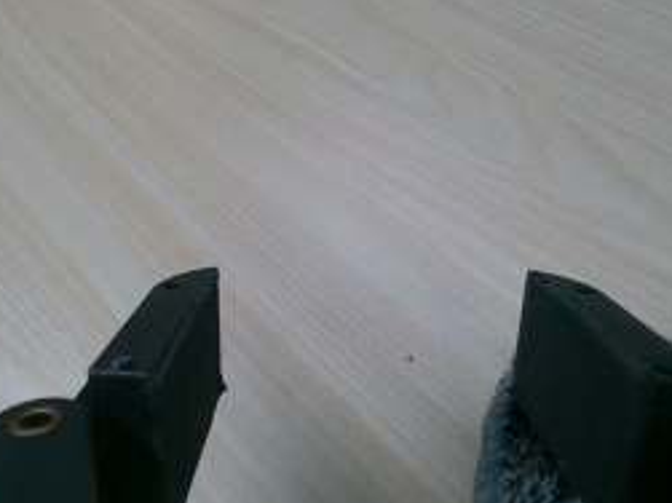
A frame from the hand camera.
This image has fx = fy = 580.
The real-world distance between the spot at pixel (255, 482) and the spot at pixel (156, 220) is approximately 8.8 centimeters.
The estimated distance from the spot at pixel (4, 49) to the spot at pixel (445, 6) is 18.5 centimeters.
The range from the camera to the spot at pixel (4, 49) is 24.1 centimeters.
In this image, the depth of the spot at pixel (226, 282) is roughly 16.6 centimeters.
The camera sees the spot at pixel (354, 327) at a depth of 15.5 centimeters.
Seen from the camera, the spot at pixel (255, 482) lies at a depth of 13.2 centimeters.
